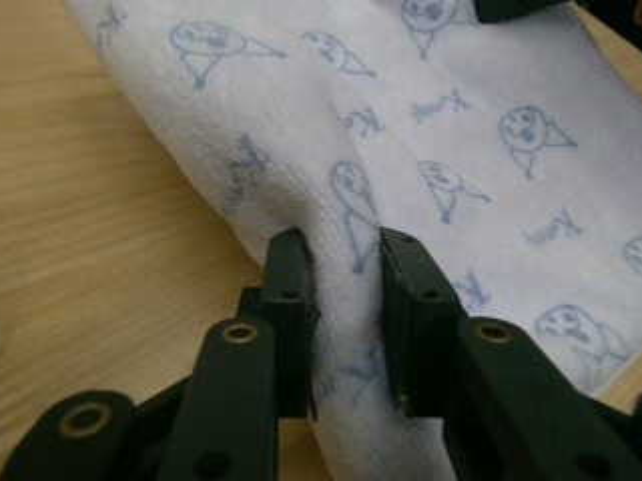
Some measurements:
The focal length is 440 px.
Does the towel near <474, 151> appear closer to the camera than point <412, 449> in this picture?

No.

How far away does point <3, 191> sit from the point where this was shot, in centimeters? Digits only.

13.2

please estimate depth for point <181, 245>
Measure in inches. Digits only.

5.5

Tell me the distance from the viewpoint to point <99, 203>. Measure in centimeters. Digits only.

13.9

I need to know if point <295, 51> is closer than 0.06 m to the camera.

No.

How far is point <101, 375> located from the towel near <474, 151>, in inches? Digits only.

5.4

